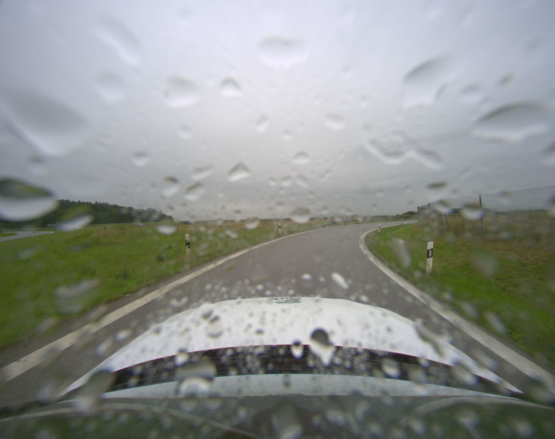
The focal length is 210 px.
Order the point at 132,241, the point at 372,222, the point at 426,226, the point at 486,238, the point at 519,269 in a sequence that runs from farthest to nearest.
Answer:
the point at 372,222 > the point at 426,226 > the point at 132,241 > the point at 486,238 > the point at 519,269

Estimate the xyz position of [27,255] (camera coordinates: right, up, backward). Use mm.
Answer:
(-10108, -1458, -8258)

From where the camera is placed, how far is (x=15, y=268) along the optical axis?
6.48 meters

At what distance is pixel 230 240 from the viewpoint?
13567 millimetres

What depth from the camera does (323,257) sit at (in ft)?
26.0

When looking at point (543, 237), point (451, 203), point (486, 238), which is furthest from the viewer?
point (451, 203)

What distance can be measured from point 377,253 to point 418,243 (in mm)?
4017

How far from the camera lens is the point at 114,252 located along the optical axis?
29.0 ft

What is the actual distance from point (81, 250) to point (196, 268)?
6.47 metres

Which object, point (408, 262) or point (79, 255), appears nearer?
point (408, 262)

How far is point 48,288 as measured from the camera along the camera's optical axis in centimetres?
498

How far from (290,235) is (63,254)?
12.5 meters

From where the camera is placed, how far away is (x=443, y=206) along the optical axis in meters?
11.0

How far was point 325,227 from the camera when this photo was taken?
25.6 meters

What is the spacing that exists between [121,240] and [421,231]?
61.8 ft

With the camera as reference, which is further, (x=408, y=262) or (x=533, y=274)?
(x=408, y=262)

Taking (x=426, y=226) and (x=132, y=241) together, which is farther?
(x=426, y=226)

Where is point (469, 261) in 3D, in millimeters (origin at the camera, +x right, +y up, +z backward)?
(5867, -1330, -6487)

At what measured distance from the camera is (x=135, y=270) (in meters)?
6.06

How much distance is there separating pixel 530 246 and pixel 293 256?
7.25 m

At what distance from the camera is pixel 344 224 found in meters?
30.5

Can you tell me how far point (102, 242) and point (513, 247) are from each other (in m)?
17.5

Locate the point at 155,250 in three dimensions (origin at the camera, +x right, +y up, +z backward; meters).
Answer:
(-5.96, -1.52, -9.84)
